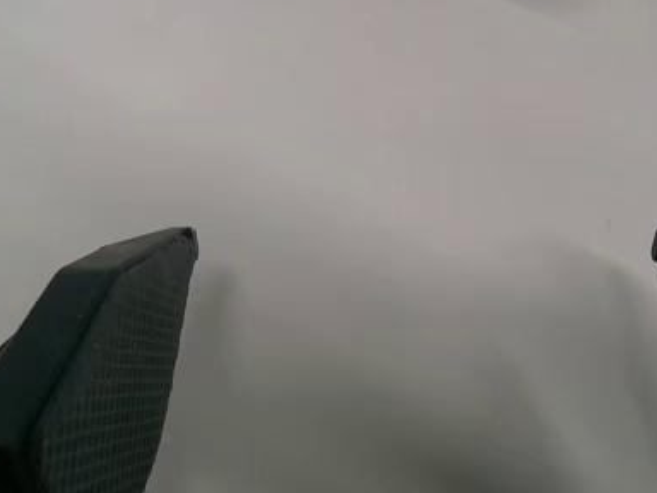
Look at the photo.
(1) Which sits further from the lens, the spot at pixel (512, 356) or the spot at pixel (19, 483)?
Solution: spot at pixel (512, 356)
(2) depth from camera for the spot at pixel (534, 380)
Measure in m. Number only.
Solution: 0.111
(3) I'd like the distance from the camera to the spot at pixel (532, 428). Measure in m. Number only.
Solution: 0.109
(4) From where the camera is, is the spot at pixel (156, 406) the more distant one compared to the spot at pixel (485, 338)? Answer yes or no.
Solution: no
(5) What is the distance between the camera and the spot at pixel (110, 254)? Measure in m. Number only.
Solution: 0.084
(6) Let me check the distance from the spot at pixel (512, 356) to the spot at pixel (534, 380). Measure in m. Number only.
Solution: 0.005
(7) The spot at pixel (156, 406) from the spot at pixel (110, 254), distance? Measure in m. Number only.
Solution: 0.020
